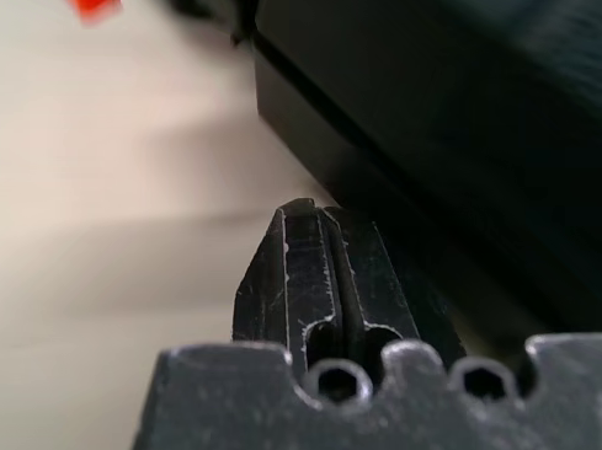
The 3D distance between the point at column 404, row 154 and the point at column 544, row 49 comes to 1 in.
The camera sees the point at column 404, row 154 at a depth of 3 in.
Measured from the camera, the point at column 196, row 199 is 4 in away.
From the viewpoint of this photo, the point at column 483, row 101 is 3 in away.
In camera coordinates, the point at column 368, row 239 has a depth of 3 in.
The real-world distance between the point at column 368, row 239 and the point at column 483, row 101 is approximately 1 in.
The range from the camera to the point at column 378, row 170 is 3 in.
